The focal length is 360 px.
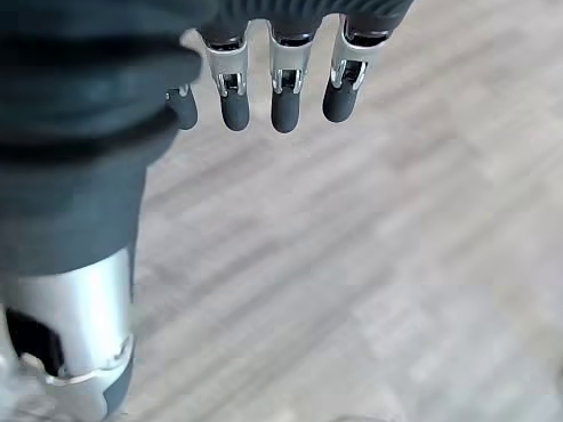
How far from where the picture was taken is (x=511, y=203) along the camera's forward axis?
0.941 meters

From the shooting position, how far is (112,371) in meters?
0.168

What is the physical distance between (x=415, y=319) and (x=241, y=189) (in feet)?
1.652

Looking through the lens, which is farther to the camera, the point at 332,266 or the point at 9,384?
the point at 332,266

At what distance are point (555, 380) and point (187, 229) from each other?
41.46 inches

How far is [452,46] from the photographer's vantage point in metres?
0.879

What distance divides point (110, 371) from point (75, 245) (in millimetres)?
80

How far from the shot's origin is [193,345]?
62.8 centimetres

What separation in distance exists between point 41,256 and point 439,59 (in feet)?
3.081

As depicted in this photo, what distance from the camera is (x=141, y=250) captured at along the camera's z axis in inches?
23.26

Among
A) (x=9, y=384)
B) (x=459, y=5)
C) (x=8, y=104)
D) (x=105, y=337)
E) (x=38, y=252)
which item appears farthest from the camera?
(x=459, y=5)

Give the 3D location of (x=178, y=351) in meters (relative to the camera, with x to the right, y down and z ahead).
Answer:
(-0.180, 0.246, 0.617)

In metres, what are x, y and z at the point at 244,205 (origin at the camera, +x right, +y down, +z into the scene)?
(-0.069, -0.010, 0.667)

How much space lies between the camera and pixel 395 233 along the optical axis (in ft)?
2.673

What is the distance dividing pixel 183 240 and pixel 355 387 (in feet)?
1.584

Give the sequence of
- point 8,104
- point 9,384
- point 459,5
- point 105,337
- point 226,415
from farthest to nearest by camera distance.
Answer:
1. point 459,5
2. point 226,415
3. point 9,384
4. point 105,337
5. point 8,104

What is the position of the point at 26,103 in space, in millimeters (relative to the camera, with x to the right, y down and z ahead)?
(-64, -27, 87)

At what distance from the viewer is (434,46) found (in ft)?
2.818

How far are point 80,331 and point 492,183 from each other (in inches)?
38.67

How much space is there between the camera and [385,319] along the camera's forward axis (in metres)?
0.806

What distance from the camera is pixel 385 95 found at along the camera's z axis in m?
0.802

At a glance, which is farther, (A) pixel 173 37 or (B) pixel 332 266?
(B) pixel 332 266

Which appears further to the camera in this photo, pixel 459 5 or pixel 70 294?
pixel 459 5
